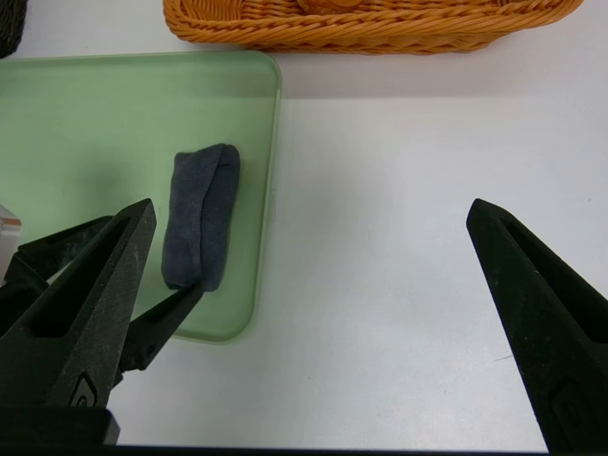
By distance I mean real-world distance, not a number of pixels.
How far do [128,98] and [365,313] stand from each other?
313 millimetres

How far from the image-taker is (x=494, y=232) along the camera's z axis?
0.108 m

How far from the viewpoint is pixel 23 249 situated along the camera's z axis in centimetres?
27.2

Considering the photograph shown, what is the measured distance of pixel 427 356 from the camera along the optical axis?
1.073ft

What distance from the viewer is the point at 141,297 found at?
37.2 cm

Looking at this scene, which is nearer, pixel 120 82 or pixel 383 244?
pixel 383 244

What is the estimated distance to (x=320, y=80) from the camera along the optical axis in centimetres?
38.0

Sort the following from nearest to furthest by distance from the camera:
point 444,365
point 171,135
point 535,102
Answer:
point 444,365, point 535,102, point 171,135

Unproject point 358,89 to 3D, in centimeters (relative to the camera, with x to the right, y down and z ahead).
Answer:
(4.8, -12.4, 37.3)

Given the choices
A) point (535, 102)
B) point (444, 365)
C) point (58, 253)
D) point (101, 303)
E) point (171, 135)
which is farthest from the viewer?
point (171, 135)

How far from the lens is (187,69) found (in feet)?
1.319

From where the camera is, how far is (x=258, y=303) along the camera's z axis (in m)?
0.353

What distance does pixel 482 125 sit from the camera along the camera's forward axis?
35.0 cm

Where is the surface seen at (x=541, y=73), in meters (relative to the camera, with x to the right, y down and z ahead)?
(0.193, -0.127, 0.350)

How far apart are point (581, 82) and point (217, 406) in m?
0.400

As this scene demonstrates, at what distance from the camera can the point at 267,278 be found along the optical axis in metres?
0.357

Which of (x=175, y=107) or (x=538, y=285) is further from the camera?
(x=175, y=107)

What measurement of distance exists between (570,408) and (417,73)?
33.8cm

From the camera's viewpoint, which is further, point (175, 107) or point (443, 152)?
point (175, 107)

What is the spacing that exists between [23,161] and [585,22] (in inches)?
21.39

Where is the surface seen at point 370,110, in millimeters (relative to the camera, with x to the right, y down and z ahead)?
(58, -103, 368)

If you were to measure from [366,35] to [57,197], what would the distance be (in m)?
0.334

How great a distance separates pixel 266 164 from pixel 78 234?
16.7cm
